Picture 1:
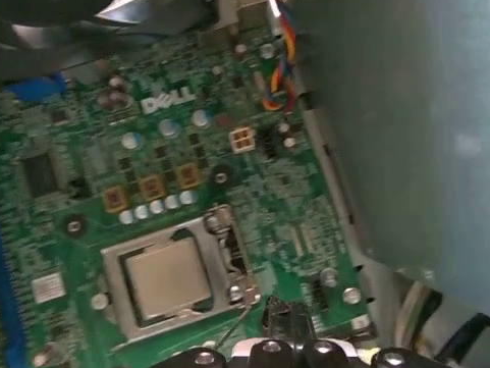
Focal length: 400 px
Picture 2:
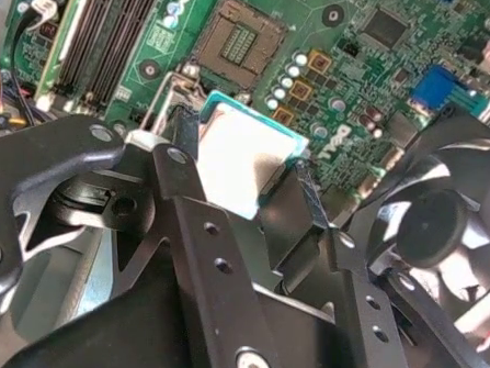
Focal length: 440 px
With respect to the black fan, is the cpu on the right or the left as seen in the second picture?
Left.
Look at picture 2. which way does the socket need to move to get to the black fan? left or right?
Right.
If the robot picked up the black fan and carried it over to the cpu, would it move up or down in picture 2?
Up.
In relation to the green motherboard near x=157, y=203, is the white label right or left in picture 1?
Left.
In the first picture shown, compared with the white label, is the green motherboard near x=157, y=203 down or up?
Up.
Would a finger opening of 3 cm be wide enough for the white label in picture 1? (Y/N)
Y.
